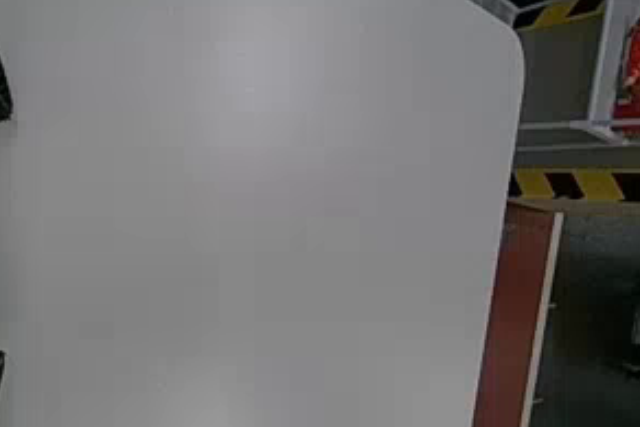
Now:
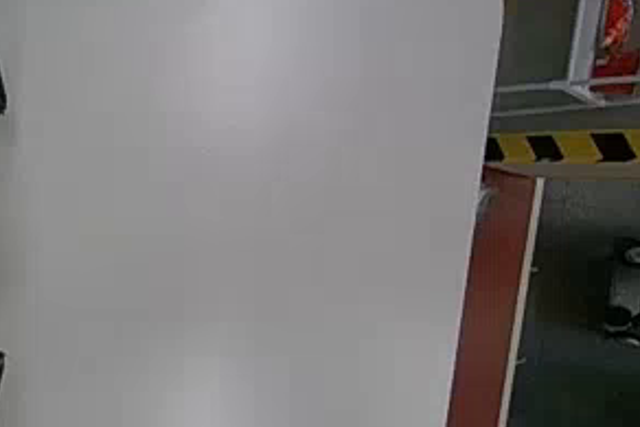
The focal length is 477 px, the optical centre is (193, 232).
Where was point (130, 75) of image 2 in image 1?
[131, 167]
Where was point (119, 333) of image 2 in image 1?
out of view
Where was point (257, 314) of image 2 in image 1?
[260, 404]
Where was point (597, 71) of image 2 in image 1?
[619, 111]
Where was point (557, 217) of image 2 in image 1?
[576, 253]
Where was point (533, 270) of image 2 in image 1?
[551, 306]
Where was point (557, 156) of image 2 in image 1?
[577, 194]
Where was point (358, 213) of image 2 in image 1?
[370, 292]
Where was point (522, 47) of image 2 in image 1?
[541, 82]
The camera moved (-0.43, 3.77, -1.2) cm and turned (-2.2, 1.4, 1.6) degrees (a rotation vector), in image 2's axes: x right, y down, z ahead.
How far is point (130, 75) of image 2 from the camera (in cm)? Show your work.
Match in image 1: (131, 167)
Lens distortion: small
Corrected for the turn = (131, 167) rotated by (2.2, -1.4, -1.6) degrees = (117, 150)
Shift in y = 150 - 75 = 75 px
Pixels from centre = 150 - 232 = -82 px
Depth = (focal length * move down - pixels from centre * move ahead) / shift = (477 * 3.77 - (-82) * (-1.2)) / 75 = (1798.29 - 98.4) / 75 = 1699.89 / 75 = 22.7 cm
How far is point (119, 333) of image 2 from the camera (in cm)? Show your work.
Match in image 1: out of view, so can't triangulate
Depth by eye: about 23.6 cm
